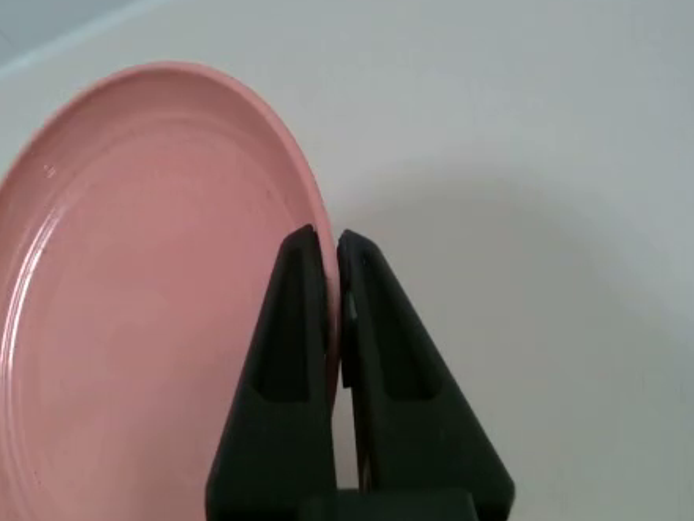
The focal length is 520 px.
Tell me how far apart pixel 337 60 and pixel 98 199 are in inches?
8.90

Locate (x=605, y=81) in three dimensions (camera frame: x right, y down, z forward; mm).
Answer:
(121, -85, 257)

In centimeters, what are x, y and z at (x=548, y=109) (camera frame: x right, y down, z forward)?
(9.6, -7.3, 26.1)

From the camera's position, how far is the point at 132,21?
0.52m

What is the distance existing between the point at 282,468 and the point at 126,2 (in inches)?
23.30

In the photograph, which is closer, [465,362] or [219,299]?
[219,299]

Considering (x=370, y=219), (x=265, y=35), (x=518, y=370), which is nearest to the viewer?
(x=518, y=370)

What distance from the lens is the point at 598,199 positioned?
0.747ft

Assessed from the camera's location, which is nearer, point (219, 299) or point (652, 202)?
point (219, 299)

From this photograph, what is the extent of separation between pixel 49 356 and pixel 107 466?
0.04m

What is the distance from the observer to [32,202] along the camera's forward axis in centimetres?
16.8

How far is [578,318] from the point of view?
8.12 inches

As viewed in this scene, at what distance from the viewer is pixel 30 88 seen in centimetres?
54.6

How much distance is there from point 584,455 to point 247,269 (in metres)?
0.13

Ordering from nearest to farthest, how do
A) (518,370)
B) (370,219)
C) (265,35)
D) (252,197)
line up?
1. (252,197)
2. (518,370)
3. (370,219)
4. (265,35)

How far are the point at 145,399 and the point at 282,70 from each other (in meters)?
0.28

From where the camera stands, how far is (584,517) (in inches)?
6.86

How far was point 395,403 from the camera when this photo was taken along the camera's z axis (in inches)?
3.13

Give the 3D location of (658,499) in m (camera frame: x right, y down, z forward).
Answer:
(0.096, 0.074, 0.170)

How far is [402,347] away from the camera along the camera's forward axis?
0.09 m

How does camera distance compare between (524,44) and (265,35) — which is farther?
(265,35)

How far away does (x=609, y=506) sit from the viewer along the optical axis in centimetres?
17.4

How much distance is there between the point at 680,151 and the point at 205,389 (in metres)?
0.21
